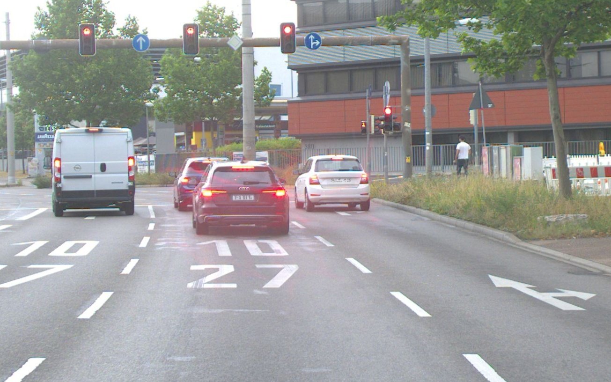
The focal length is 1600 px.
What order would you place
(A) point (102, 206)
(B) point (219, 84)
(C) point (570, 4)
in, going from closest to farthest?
(C) point (570, 4)
(A) point (102, 206)
(B) point (219, 84)

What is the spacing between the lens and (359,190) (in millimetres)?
41165

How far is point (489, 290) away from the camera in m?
18.5

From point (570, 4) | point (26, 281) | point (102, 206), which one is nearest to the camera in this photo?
point (26, 281)

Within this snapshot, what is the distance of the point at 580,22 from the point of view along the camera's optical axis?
102 ft

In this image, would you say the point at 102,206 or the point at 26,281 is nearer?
the point at 26,281

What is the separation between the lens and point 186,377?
11059 millimetres

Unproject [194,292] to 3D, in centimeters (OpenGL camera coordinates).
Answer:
(-126, -114, -1824)

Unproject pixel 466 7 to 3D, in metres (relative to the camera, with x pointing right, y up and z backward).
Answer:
(3.01, 3.41, -29.91)

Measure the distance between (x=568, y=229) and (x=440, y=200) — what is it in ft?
38.3

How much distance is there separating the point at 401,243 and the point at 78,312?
12.4 m

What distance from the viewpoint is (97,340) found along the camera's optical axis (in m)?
13.3

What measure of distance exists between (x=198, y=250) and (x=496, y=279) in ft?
23.3

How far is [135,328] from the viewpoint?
14.3m

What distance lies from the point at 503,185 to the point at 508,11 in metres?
10.4

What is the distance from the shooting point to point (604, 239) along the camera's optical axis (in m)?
27.2

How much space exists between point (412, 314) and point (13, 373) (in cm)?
536

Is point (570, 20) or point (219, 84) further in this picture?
point (219, 84)

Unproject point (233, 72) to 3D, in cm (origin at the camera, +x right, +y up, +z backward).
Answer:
(-344, 564, -7670)

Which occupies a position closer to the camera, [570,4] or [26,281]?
[26,281]

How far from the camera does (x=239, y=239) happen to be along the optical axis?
1114 inches

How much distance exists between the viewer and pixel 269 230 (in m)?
30.0

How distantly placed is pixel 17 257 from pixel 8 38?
30.2 metres
